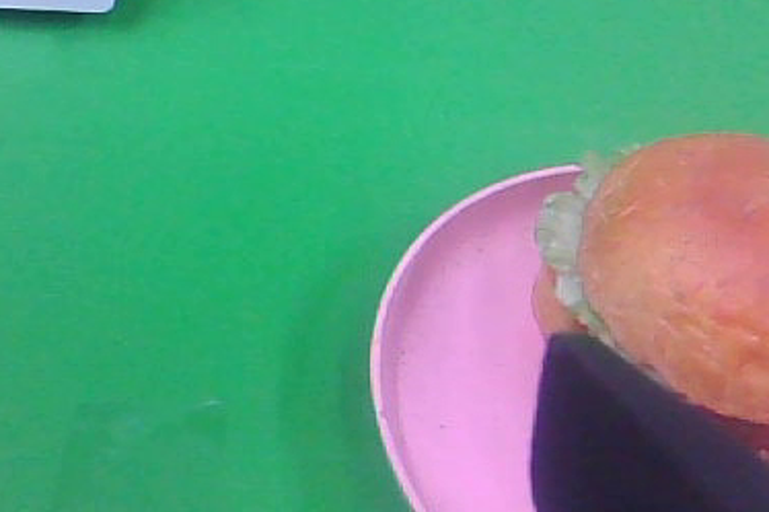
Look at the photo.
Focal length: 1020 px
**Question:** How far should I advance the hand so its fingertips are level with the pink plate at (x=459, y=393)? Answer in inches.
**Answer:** Around 8.6 in forward.

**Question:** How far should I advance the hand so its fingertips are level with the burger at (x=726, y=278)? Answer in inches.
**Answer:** Around 5.8 in forward.

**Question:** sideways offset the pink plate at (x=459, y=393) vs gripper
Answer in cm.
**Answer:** Estimate: 8.4 cm to the right.

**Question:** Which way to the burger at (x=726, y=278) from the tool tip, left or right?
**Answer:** It's right for the burger at (x=726, y=278).

